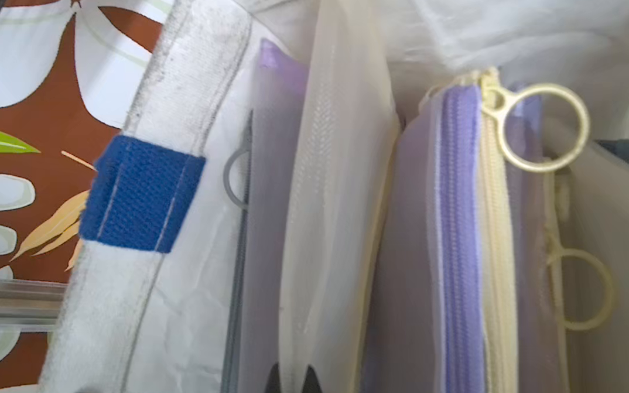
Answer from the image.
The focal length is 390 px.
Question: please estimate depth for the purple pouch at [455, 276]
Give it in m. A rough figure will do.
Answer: I'd say 0.10 metres.

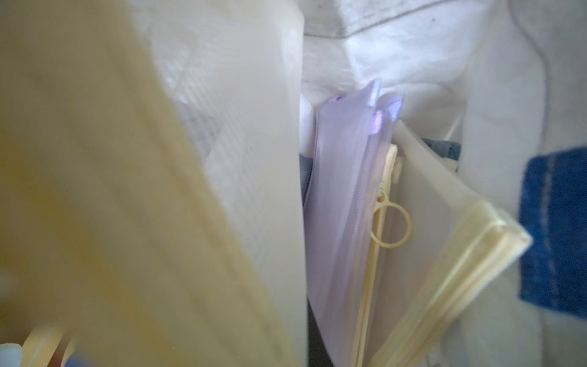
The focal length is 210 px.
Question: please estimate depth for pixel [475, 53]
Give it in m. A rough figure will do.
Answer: I'd say 0.09 metres.

